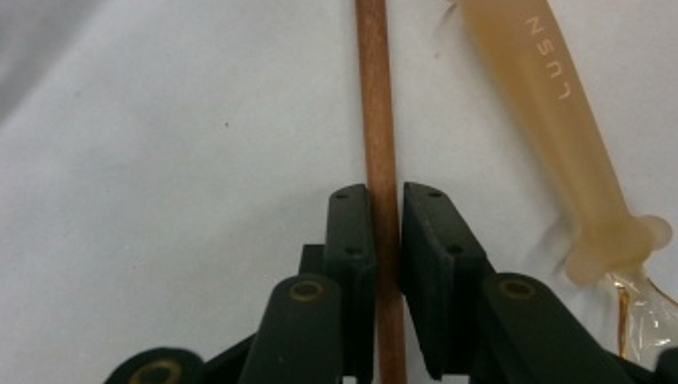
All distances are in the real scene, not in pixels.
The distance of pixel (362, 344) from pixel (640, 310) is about 8.1 cm.
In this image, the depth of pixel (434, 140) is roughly 11.2 cm.
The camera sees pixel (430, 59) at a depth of 11.3 cm.
